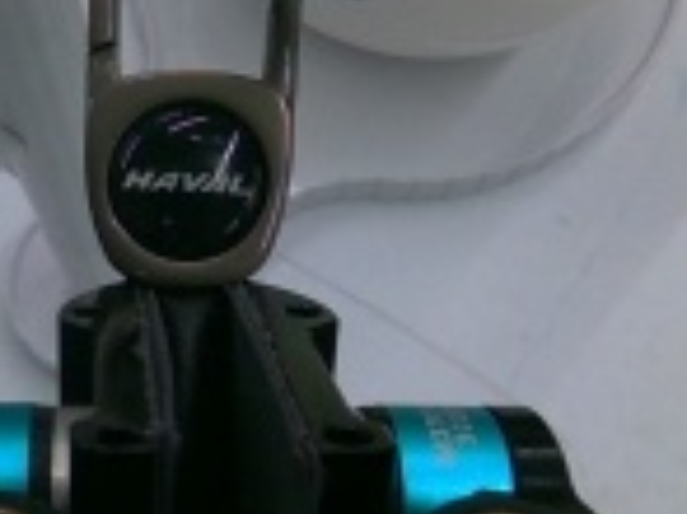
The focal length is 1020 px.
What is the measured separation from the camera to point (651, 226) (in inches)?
12.84

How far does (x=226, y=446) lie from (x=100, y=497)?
0.028 meters

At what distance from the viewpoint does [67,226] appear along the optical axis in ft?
0.709

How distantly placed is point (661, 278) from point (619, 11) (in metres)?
0.080

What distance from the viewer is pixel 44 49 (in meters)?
0.148

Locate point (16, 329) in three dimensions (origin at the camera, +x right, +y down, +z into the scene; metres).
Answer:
(-0.093, 0.020, 0.278)

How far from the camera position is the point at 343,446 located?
0.271 feet

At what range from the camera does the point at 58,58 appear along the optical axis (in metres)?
0.153

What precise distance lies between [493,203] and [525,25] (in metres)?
0.062

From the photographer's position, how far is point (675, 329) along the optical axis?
1.040 ft

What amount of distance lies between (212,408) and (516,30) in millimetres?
194

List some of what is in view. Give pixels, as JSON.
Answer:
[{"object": "keychain", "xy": [189, 184]}]

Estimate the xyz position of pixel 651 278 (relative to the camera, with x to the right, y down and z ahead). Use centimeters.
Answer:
(8.4, 0.7, 32.1)

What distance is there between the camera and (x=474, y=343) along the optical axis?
307 mm

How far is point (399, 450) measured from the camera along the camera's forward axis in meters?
0.089
